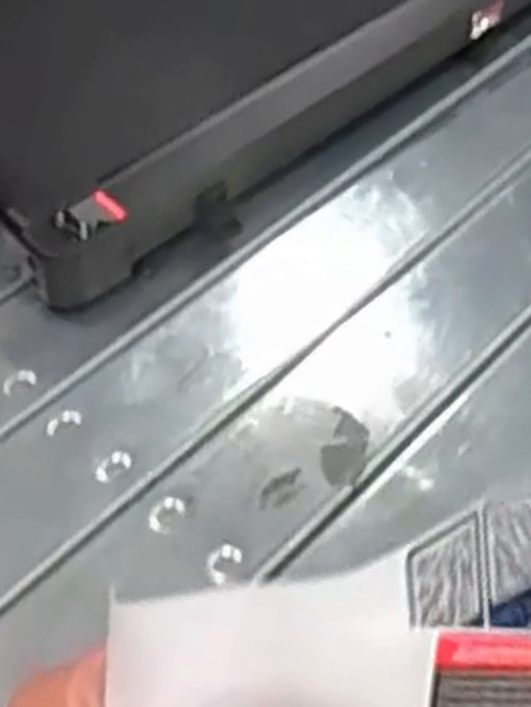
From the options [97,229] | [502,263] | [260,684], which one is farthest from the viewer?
[502,263]

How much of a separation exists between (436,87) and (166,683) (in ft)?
2.818

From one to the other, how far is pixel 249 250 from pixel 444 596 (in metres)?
0.599

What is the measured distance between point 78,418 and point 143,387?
52 mm

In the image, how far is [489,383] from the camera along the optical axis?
2.766 ft

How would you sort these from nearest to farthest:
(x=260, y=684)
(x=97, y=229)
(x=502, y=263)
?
1. (x=260, y=684)
2. (x=97, y=229)
3. (x=502, y=263)

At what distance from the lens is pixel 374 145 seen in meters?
1.022

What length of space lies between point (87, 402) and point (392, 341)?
0.768ft

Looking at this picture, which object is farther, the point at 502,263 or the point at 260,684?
the point at 502,263

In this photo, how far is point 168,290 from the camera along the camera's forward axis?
89.5cm

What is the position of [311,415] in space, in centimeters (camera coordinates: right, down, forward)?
(3.2, 4.1, 81.3)

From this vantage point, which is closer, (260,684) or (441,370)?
(260,684)

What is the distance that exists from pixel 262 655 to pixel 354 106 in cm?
74.4

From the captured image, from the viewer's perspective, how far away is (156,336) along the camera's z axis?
33.78 inches

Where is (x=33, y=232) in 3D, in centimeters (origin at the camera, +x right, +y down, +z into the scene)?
(-17.3, -9.0, 83.1)

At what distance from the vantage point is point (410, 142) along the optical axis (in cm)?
102.6

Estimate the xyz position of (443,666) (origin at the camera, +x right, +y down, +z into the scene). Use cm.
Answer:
(4.8, 8.5, 33.2)

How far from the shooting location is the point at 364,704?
32.8 cm

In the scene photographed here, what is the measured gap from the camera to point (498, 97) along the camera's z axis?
1.085 metres

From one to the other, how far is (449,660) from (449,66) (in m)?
0.873

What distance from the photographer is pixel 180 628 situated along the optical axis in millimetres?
320

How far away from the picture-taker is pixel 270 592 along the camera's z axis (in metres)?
0.321
